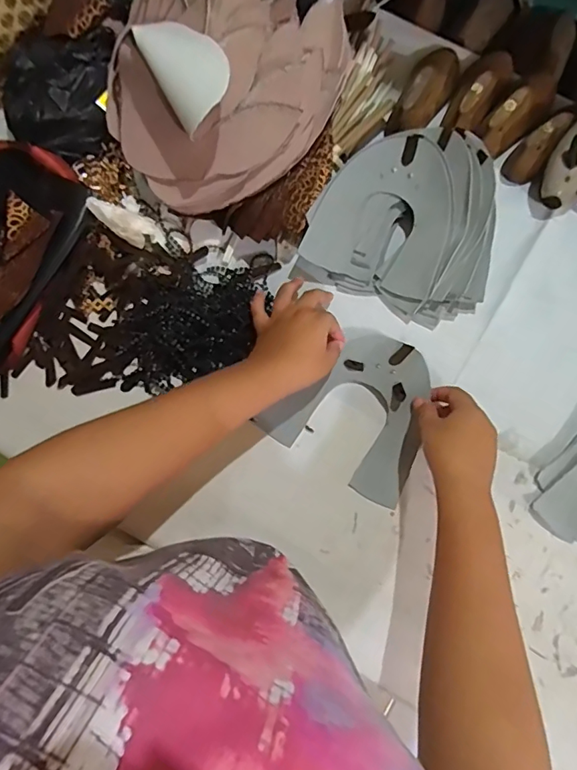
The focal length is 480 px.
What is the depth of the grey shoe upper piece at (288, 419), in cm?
49.7
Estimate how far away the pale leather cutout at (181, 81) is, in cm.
41.9
